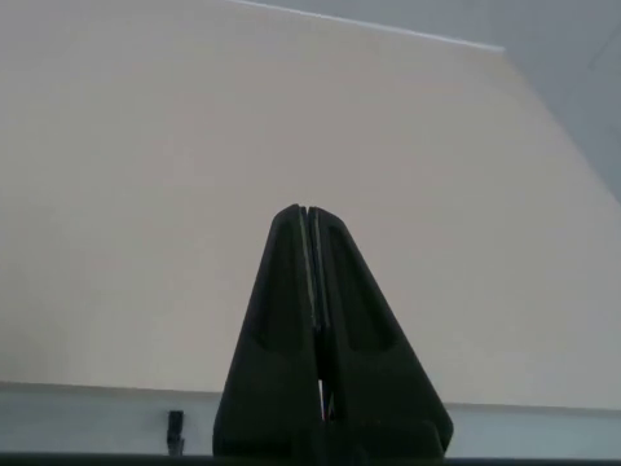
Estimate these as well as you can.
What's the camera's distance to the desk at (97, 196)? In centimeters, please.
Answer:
32.1 cm.
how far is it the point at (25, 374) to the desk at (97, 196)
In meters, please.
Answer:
0.142 m.
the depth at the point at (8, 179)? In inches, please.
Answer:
12.1 in.
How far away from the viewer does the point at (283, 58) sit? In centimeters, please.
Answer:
50.3 cm.
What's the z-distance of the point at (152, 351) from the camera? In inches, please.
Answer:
10.3 in.
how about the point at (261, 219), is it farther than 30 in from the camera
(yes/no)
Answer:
No.
